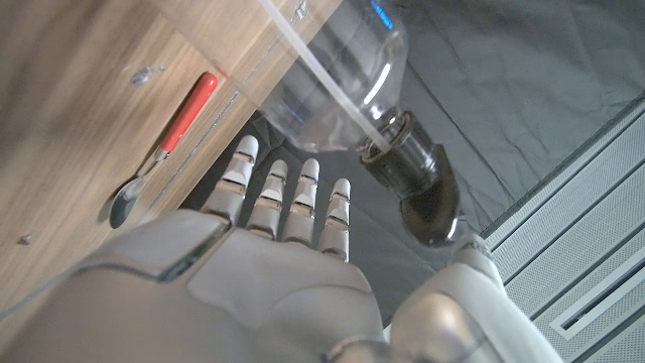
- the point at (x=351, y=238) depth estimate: 30.2 inches
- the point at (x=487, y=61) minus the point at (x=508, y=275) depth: -24.9 inches
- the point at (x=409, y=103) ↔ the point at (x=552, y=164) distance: 22.2 inches
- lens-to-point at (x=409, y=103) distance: 25.5 inches
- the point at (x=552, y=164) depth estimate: 30.0 inches
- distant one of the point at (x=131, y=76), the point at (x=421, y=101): the point at (x=421, y=101)
